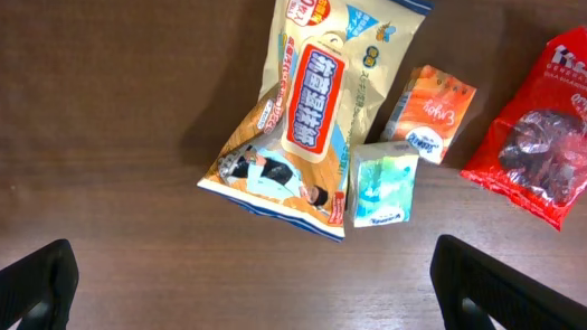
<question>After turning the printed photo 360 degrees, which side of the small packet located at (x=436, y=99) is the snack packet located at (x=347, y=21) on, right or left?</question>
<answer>left</answer>
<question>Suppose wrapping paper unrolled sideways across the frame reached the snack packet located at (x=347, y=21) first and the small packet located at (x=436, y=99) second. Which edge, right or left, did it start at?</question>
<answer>left</answer>
